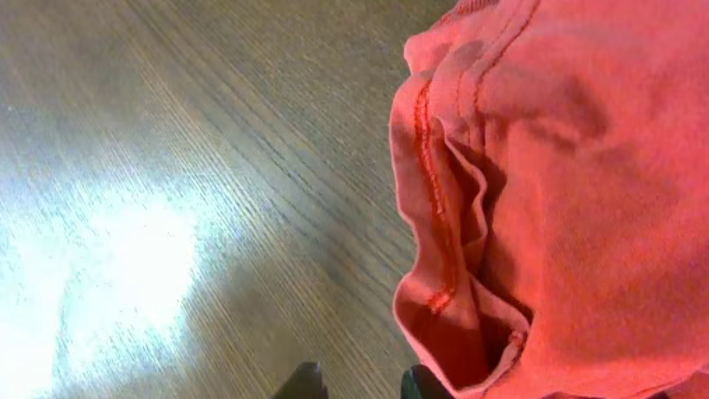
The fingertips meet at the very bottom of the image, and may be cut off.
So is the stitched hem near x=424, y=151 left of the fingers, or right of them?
right

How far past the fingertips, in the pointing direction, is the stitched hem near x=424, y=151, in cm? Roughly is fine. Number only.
7

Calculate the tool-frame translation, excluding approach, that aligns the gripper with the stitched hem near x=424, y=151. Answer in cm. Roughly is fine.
2 right, 3 up

